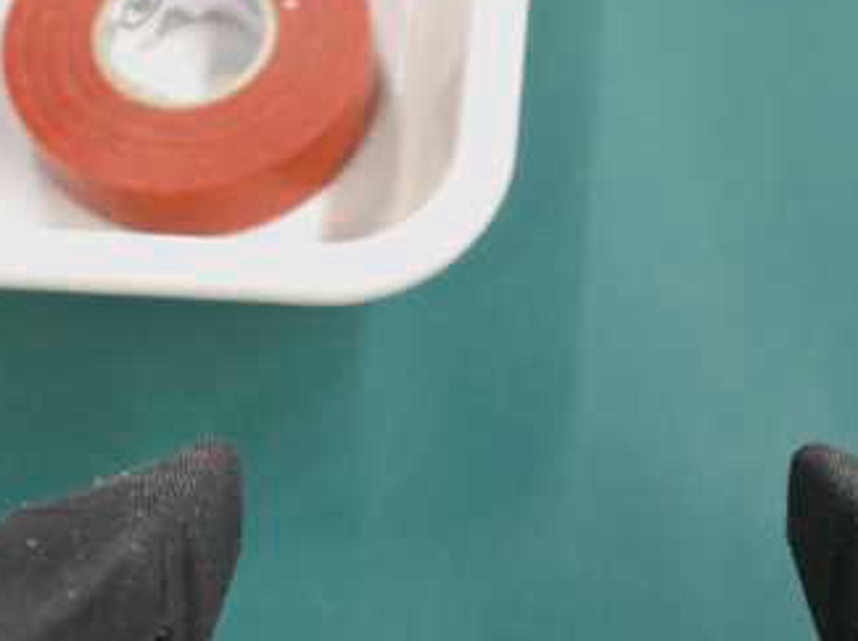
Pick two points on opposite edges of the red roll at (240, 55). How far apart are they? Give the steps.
Actual span ≈ 7.1 cm
Endpoints: (6, 82), (370, 41)
Span in pixels = √((370 − 6)² + (82 − 41)²) = 366 px
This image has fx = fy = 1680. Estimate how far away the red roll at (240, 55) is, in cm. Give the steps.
Distance from the camera = focal length × actual span ÷ span in pixels = 1680 × 7.1 ÷ 366 = 32.6 cm
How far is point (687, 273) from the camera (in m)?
0.324
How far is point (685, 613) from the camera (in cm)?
29.5
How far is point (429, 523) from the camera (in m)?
0.304
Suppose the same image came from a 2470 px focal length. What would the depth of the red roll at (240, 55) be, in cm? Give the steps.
Distance from the camera = focal length × actual span ÷ span in pixels = 2470 × 7.1 ÷ 366 = 47.9 cm
